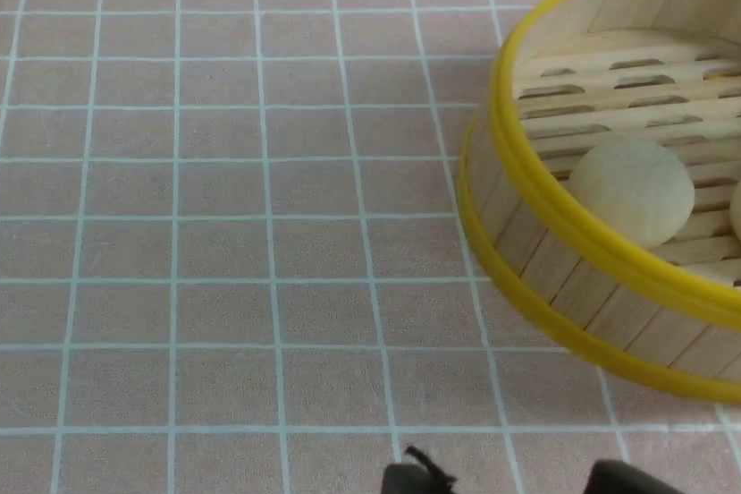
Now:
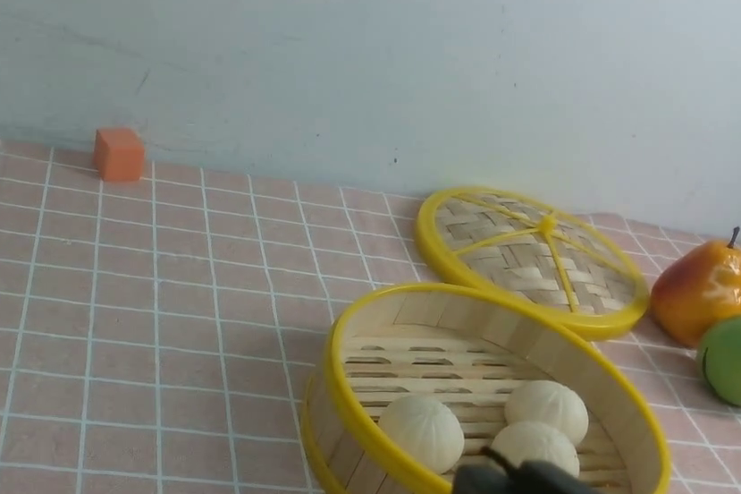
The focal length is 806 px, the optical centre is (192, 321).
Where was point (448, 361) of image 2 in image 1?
[667, 79]
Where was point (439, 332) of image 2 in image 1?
[655, 36]
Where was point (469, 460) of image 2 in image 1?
[702, 219]
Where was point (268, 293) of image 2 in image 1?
[409, 11]
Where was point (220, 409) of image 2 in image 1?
[348, 182]
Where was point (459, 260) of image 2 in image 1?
out of view
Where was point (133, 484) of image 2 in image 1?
[240, 292]
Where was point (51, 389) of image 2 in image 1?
[132, 180]
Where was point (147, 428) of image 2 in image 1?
[255, 218]
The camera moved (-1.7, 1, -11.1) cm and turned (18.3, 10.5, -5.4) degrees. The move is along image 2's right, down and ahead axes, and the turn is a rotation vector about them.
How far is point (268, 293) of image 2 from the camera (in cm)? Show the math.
Same point in image 1: (409, 11)
Lens distortion: small
Without the rotation = (409, 11) rotated by (-18.3, -10.5, 5.4) degrees = (261, 301)
Shift in y = 301 - 293 = 8 px, too small to triangulate
Depth by eye ≈ 65.6 cm
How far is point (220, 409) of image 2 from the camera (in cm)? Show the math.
Same point in image 1: (348, 182)
Lens distortion: small
Without the rotation = (348, 182) rotated by (-18.3, -10.5, 5.4) degrees = (197, 450)
Shift in y = 450 - 409 = 41 px
Pixels from centre = 450 - 321 = 129 px
Depth = (focal length · move down - pixels from centre · move ahead) / shift = (806 · 1 - 129 · (-11.1)) / 41 = (806 - (-1431.9)) / 41 = 2237.9 / 41 = 54.6 cm
